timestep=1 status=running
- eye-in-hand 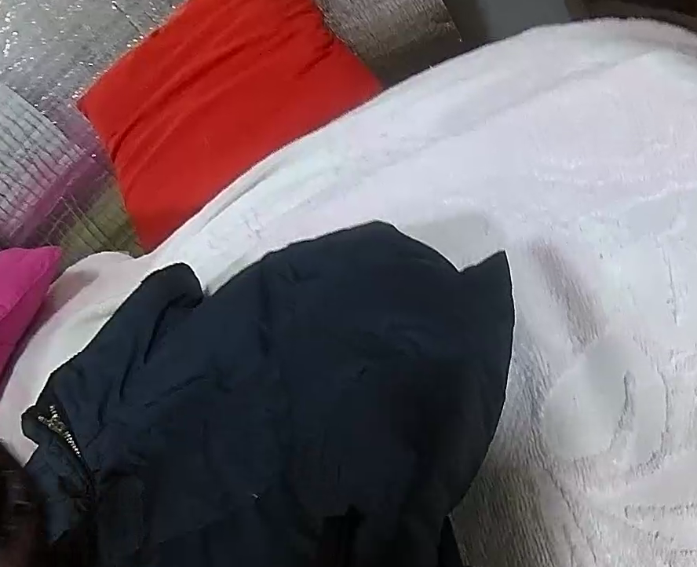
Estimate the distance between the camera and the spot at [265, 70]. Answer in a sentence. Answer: The estimated depth of the spot at [265, 70] from the camera is 60.9 cm.
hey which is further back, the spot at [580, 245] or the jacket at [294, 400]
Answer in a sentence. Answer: Between the jacket at [294, 400] and the spot at [580, 245], the one that lies farther from the camera is the spot at [580, 245].
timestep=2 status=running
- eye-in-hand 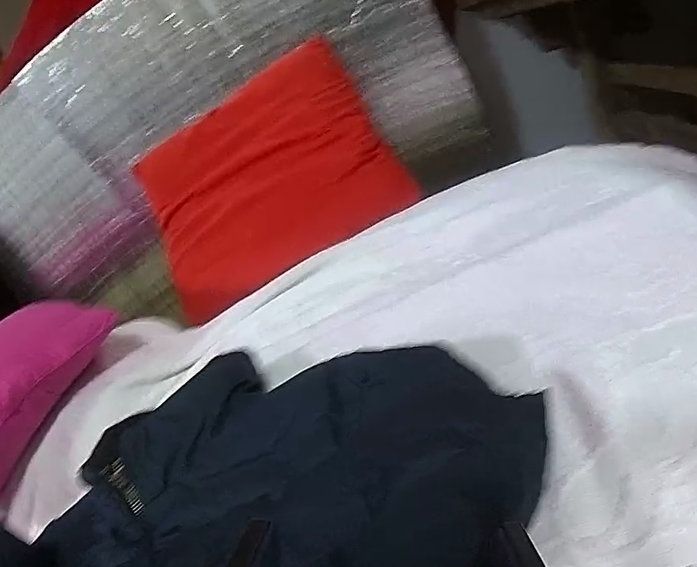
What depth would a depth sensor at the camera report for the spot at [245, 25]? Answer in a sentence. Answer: The distance from the camera to the spot at [245, 25] is 75.1 cm.
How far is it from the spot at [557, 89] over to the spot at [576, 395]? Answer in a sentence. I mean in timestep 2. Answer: The spot at [576, 395] lies at a distance from the spot at [557, 89] of about 81.6 cm.
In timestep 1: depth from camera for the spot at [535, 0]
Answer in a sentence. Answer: From the look of it, the spot at [535, 0] is 74.7 cm from the camera.
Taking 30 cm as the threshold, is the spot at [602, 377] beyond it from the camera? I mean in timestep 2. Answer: No
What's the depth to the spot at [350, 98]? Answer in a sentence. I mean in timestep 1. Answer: The distance from the camera to the spot at [350, 98] comes out to 59.9 cm.
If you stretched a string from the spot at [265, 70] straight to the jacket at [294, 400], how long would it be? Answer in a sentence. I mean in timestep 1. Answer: The distance from the spot at [265, 70] to the jacket at [294, 400] is 56.0 cm.
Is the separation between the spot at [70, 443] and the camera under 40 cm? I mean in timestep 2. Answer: No
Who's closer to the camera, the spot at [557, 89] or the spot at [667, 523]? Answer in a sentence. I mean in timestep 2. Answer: Weighing the spot at [557, 89] against the spot at [667, 523] for camera distance, the nearer is the spot at [667, 523].
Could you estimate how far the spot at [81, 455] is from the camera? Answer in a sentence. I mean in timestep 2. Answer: The image puts the spot at [81, 455] at a depth of 48.4 cm.
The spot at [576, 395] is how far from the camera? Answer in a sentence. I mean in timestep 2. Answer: The camera is separated from the spot at [576, 395] by 23.1 cm.
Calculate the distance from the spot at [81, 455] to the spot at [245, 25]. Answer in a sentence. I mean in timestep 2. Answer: Between the spot at [81, 455] and the spot at [245, 25], the distance is 71.4 cm.
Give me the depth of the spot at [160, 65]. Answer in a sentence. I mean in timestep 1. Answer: From the look of it, the spot at [160, 65] is 65.9 cm from the camera.
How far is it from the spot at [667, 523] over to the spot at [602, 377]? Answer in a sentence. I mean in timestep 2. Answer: Between the spot at [667, 523] and the spot at [602, 377], the distance is 9.4 cm.
